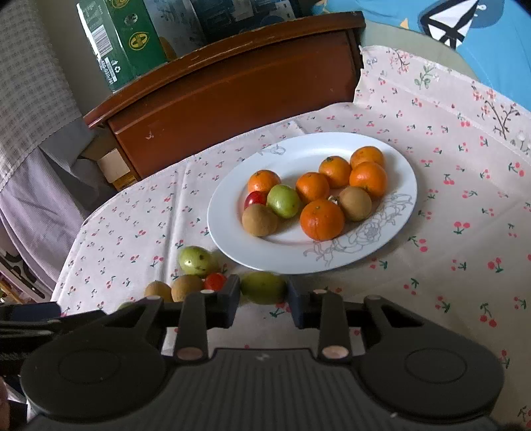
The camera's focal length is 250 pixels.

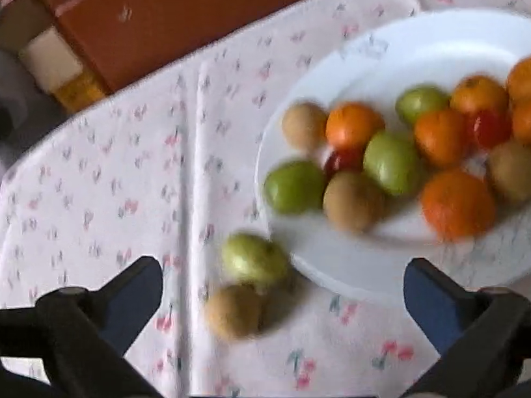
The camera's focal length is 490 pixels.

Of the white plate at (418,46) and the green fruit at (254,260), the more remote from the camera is the white plate.
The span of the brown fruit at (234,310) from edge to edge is 2.9 cm.
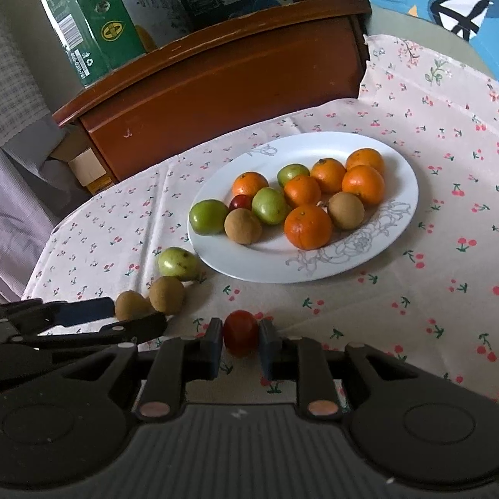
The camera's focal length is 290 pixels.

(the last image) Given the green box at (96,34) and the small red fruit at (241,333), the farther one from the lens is the green box.
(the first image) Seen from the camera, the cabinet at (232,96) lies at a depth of 35.5 cm.
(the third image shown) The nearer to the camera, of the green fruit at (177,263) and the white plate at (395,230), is the white plate.
